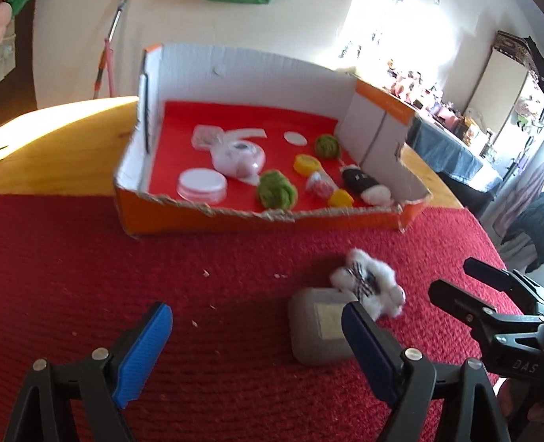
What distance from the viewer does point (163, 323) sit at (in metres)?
0.095

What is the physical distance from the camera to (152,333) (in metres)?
0.082

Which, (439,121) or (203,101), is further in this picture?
(439,121)

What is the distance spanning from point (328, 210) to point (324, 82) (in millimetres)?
248

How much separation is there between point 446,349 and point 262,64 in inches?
14.81

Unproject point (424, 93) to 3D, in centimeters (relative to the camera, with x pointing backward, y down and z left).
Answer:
(-107.5, -75.8, -90.0)

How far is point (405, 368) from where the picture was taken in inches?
2.37

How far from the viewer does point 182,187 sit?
0.585 ft

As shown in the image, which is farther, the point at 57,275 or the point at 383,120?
the point at 383,120

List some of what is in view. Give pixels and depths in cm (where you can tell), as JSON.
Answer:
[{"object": "cardboard box", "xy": [256, 226]}, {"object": "red knitted mat", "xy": [98, 281], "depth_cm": 12.3}, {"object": "grey square case", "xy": [319, 329], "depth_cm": 12.5}, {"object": "white plush toy", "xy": [371, 281], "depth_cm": 16.6}]

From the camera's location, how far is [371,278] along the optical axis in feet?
0.554

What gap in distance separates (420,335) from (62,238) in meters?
0.293

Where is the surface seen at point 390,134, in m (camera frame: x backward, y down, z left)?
(-0.265, -0.109, -0.148)

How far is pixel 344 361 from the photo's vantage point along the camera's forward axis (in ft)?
0.428

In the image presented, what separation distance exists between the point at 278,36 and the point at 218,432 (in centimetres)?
139.7

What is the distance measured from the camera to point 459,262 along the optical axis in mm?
244

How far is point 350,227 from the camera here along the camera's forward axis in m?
0.207
